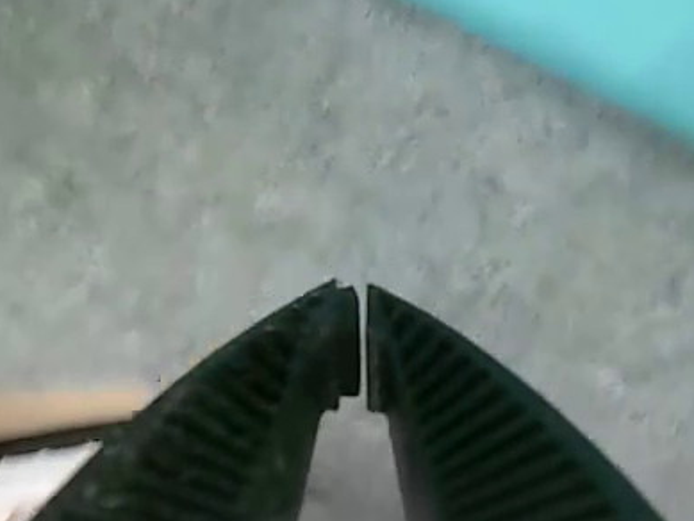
From the viewpoint of this photo, the surface at x=11, y=491 is 26cm away.
The 3D distance between the surface at x=11, y=491 and the surface at x=243, y=43 comes to 15cm.
The surface at x=475, y=143 appears at a camera distance of 20cm.
The distance between the lens and the surface at x=550, y=457 is 10cm.
From the viewpoint of this photo, the surface at x=573, y=320 is 23cm away.
From the viewpoint of this photo, the surface at x=243, y=43 is 20cm away.
The surface at x=573, y=320 and the surface at x=550, y=457 sit about 14cm from each other.
The surface at x=239, y=15 is at a depth of 19cm.
